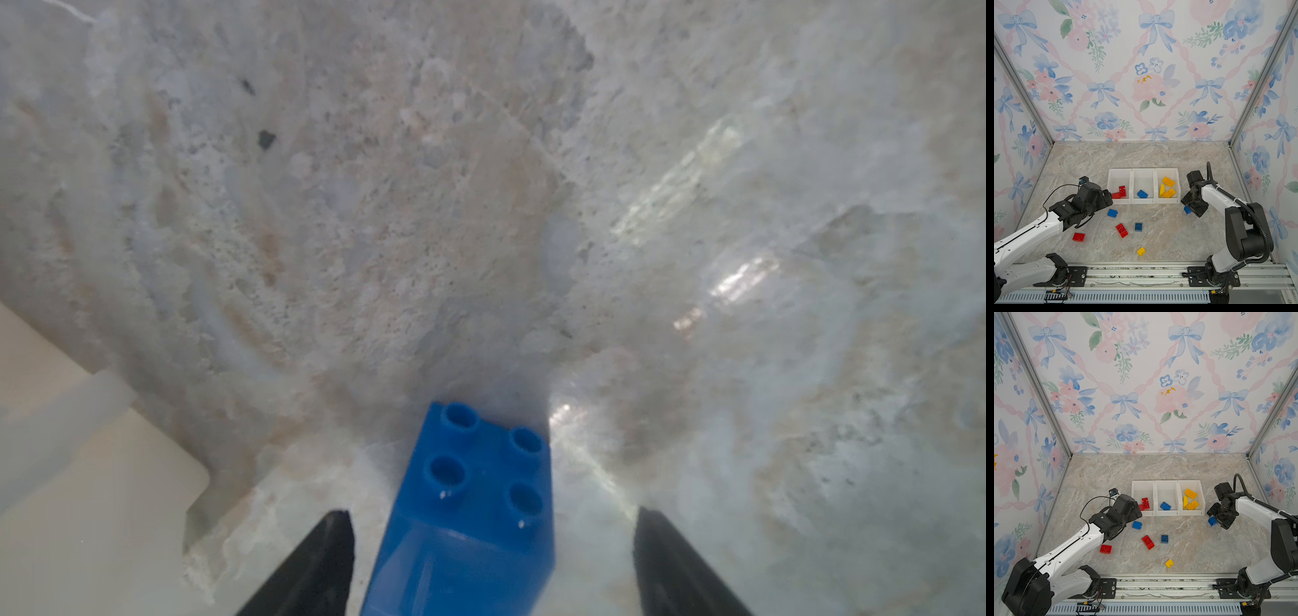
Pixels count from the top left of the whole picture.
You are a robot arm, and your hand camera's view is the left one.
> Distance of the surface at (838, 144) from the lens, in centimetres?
Around 7.8 cm.
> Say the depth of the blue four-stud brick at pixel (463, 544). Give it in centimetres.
Close to 8.3 cm.
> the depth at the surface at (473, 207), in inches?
Maybe 3.6 in.
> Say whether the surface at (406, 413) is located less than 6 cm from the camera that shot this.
no
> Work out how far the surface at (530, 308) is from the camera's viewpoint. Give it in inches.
About 3.9 in from the camera.
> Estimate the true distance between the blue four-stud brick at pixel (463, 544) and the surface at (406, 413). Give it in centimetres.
The distance is about 3.8 cm.
